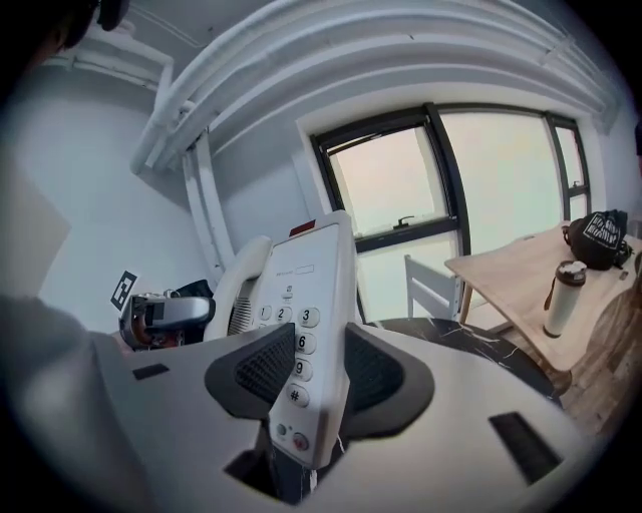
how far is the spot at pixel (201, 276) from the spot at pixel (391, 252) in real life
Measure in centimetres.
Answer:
158.0 centimetres
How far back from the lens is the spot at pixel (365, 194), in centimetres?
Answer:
108.1 centimetres
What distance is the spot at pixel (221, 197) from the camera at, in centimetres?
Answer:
102.1 centimetres
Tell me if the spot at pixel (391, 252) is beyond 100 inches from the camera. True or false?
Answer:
False
